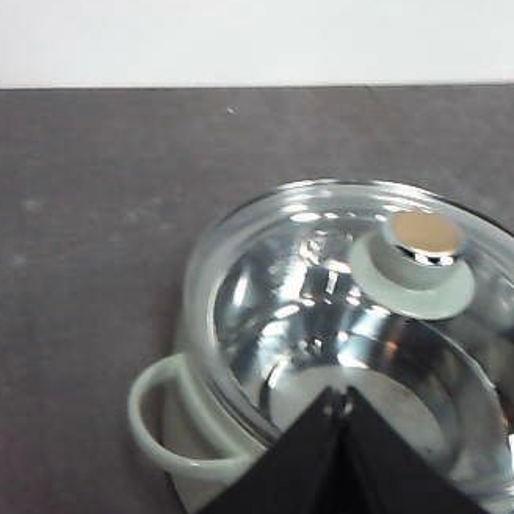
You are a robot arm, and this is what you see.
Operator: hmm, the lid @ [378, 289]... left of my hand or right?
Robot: right
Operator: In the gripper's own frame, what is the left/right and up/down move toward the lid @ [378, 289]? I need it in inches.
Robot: right by 0.8 and down by 2.5
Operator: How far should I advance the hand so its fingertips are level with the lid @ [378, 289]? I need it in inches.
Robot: 8.4
